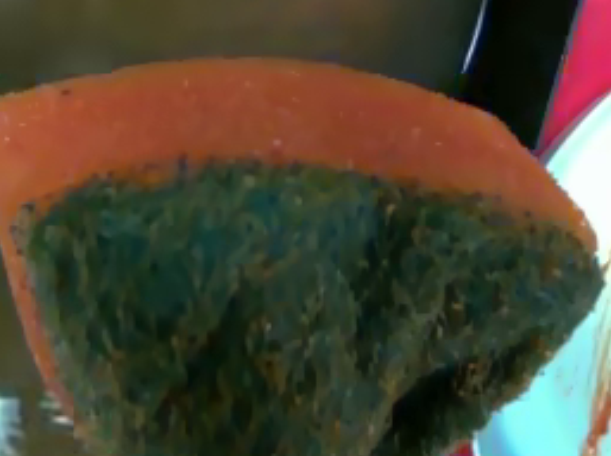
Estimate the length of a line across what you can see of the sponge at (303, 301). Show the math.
Physical size ≈ 5.6 cm
Opposite edges: (92, 76), (445, 452)
Apparent size = √((445 − 92)² + (452 − 76)²) = 516 px
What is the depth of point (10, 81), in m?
0.180
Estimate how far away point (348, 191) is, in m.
0.068
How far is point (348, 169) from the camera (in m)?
0.069
